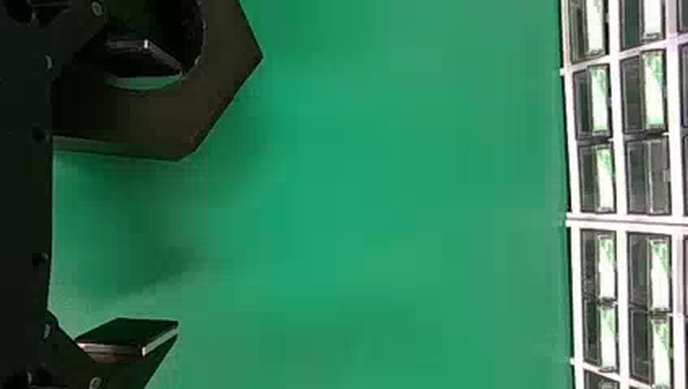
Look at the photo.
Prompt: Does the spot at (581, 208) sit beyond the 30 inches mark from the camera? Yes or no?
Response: No.

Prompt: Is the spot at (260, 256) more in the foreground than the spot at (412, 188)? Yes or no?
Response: Yes.

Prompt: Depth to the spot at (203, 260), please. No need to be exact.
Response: 7 inches.

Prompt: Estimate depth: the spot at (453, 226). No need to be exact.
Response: 11 inches.

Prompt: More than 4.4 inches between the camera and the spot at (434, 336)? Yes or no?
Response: Yes.

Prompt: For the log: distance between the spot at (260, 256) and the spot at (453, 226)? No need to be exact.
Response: 6 inches.

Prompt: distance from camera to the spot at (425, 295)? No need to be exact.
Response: 11 inches.

